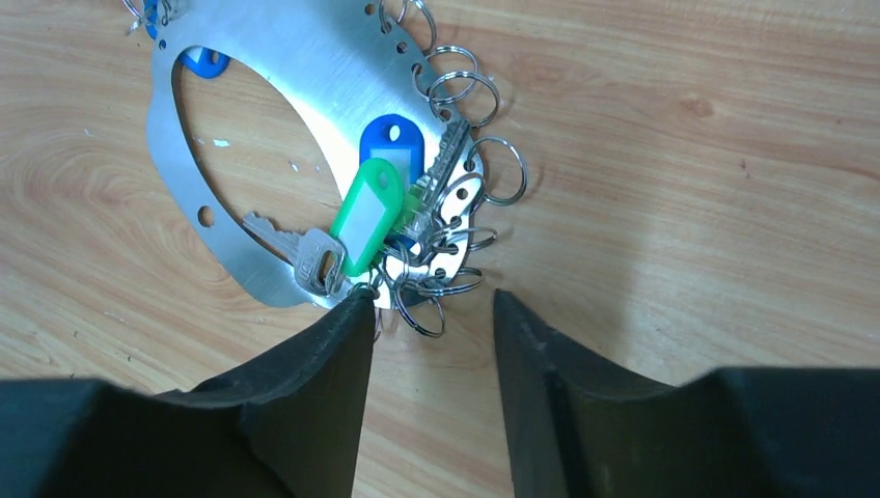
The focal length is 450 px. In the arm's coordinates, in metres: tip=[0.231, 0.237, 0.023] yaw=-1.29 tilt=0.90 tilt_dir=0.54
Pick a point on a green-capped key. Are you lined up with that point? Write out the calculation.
Green-capped key: pixel (370, 208)
Going straight down, the gripper lands at: (426, 296)
Error right in the image: about -0.013 m
Error up in the image: about 0.031 m
Image right, in the arm's axes = (cos(yaw), sin(yaw)) = (cos(-1.29), sin(-1.29)) = (0.277, -0.961)
Image up, in the arm's axes = (-sin(yaw), cos(yaw)) = (0.961, 0.277)
Move = error right * image right + error up * image up = -0.013 * (0.277, -0.961) + 0.031 * (0.961, 0.277) = (0.026, 0.021) m
Target = tip + move = (0.231, 0.237) + (0.026, 0.021) = (0.257, 0.258) m
Length of the move = sqrt(0.026^2 + 0.021^2) = 0.033 m
Lined up (within 0.02 m)? 0.033 >= 0.02, so no
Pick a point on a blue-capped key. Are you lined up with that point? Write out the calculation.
Blue-capped key: pixel (202, 61)
Going straight down, the gripper lands at: (426, 296)
Error right in the image: about -0.097 m
Error up in the image: about 0.094 m
Image right, in the arm's axes = (cos(yaw), sin(yaw)) = (cos(-1.29), sin(-1.29)) = (0.277, -0.961)
Image up, in the arm's axes = (-sin(yaw), cos(yaw)) = (0.961, 0.277)
Move = error right * image right + error up * image up = -0.097 * (0.277, -0.961) + 0.094 * (0.961, 0.277) = (0.063, 0.119) m
Target = tip + move = (0.231, 0.237) + (0.063, 0.119) = (0.294, 0.356) m
Length of the move = sqrt(0.063^2 + 0.119^2) = 0.135 m
Lined up (within 0.02 m)? 0.135 >= 0.02, so no
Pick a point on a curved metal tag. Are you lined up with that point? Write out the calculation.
Curved metal tag: pixel (315, 46)
Going straight down, the gripper lands at: (426, 296)
Error right in the image: about -0.041 m
Error up in the image: about 0.093 m
Image right, in the arm's axes = (cos(yaw), sin(yaw)) = (cos(-1.29), sin(-1.29)) = (0.277, -0.961)
Image up, in the arm's axes = (-sin(yaw), cos(yaw)) = (0.961, 0.277)
Move = error right * image right + error up * image up = -0.041 * (0.277, -0.961) + 0.093 * (0.961, 0.277) = (0.078, 0.065) m
Target = tip + move = (0.231, 0.237) + (0.078, 0.065) = (0.309, 0.302) m
Length of the move = sqrt(0.078^2 + 0.065^2) = 0.102 m
Lined up (within 0.02 m)? 0.102 >= 0.02, so no
